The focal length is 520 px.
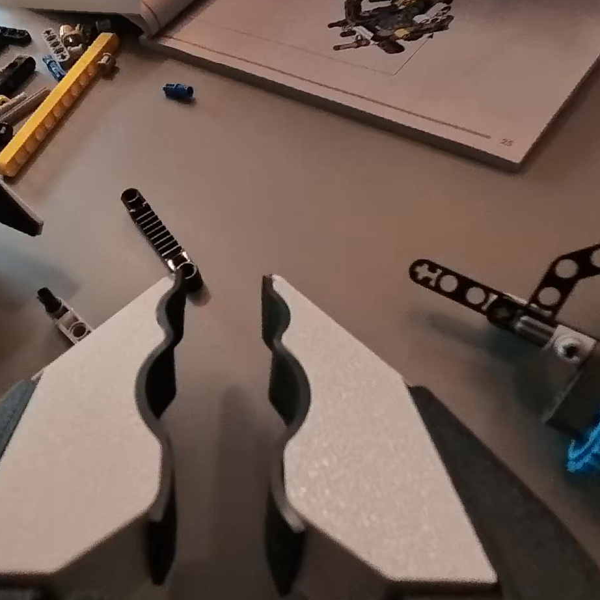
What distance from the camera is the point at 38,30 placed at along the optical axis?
0.976 ft

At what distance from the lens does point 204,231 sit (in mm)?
200

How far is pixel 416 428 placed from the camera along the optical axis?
0.087 meters

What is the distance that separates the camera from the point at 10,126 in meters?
0.242

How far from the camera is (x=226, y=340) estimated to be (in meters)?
0.172

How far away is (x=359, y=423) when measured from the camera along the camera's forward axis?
86 millimetres

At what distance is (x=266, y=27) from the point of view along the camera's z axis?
0.264 meters

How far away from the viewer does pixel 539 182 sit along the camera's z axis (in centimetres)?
19.9

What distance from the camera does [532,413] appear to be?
0.501ft
